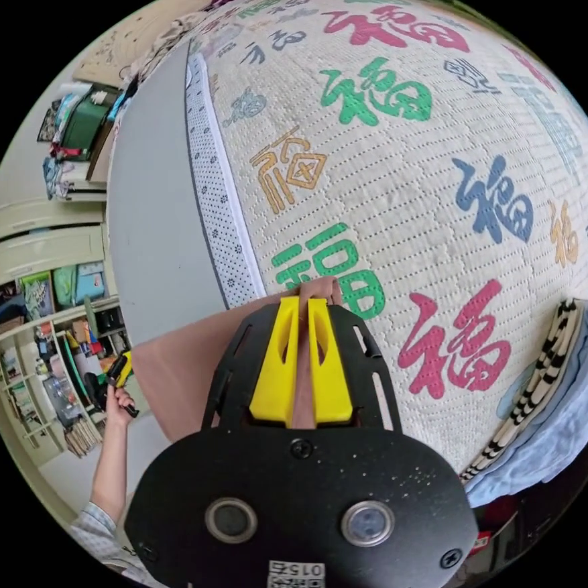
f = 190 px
need distance the point at (439, 402) to the point at (383, 344)
Use cm. Answer: The Euclidean distance from the point at (439, 402) to the point at (383, 344) measures 11.4 cm.
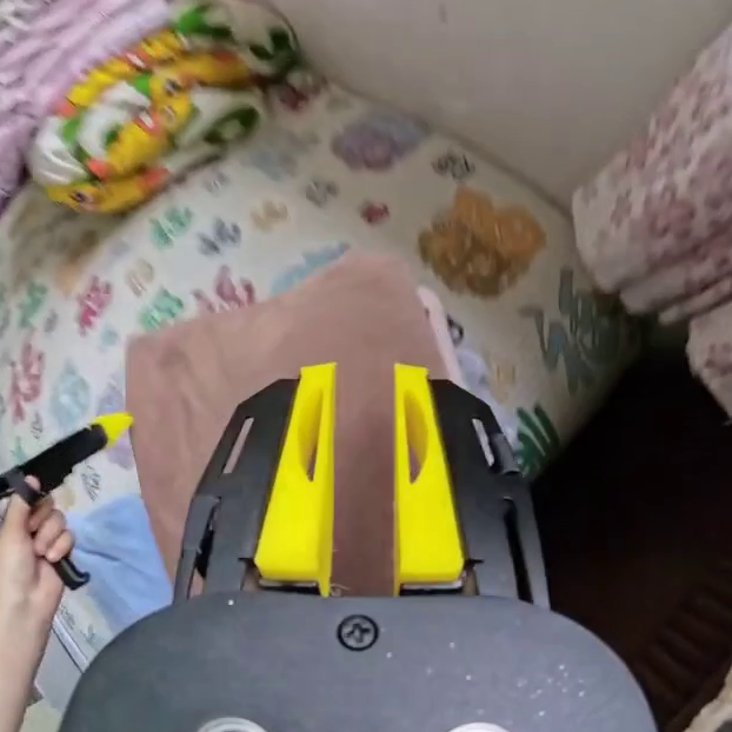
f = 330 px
need distance the point at (252, 658) to the point at (400, 653)
Use cm. Answer: The Euclidean distance from the point at (252, 658) to the point at (400, 653) measures 2.4 cm.
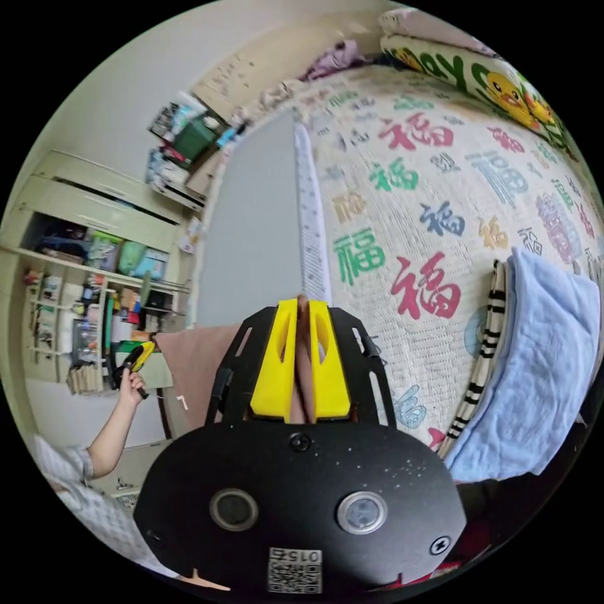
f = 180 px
need distance the point at (375, 206) to the point at (401, 386)
Use cm. Answer: The Euclidean distance from the point at (375, 206) to the point at (401, 386) measures 41.7 cm.
